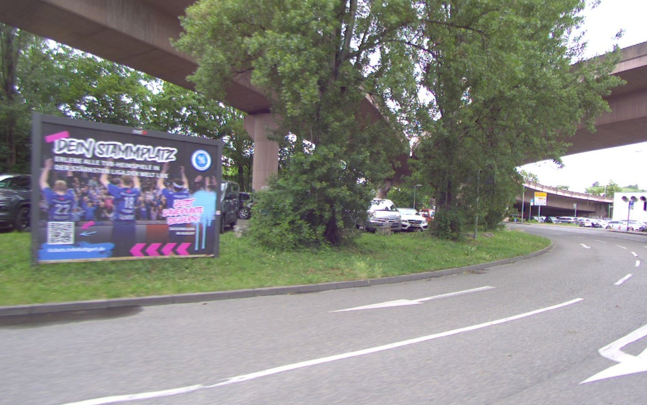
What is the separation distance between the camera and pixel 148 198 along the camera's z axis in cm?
913

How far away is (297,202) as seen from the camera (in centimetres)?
1255

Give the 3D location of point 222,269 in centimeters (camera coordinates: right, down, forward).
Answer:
(-228, 145, 930)

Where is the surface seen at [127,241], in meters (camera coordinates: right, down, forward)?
(-4.21, 0.81, 8.92)

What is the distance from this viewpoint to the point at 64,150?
8.08 meters

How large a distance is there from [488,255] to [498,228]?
14.6m

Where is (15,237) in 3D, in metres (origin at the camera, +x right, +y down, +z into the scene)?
(-7.52, 0.81, 10.09)

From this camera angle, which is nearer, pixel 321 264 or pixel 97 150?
pixel 97 150

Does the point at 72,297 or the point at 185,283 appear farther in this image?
the point at 185,283

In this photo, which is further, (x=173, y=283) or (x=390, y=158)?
(x=390, y=158)

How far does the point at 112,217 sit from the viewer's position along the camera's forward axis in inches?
342

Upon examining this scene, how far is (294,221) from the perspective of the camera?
12.2 metres

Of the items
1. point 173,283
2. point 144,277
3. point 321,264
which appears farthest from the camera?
point 321,264

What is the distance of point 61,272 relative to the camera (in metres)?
7.87

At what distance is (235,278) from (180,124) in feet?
107

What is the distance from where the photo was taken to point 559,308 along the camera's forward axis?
7300 mm

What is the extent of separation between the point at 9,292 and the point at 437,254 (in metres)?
11.7

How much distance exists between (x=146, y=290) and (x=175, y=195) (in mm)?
2936

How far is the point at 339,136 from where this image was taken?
36.9 ft

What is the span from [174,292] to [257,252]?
3844 millimetres

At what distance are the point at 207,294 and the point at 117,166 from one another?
342 centimetres

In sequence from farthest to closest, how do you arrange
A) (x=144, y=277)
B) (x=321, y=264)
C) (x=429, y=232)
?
(x=429, y=232)
(x=321, y=264)
(x=144, y=277)

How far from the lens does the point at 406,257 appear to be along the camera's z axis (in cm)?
1281
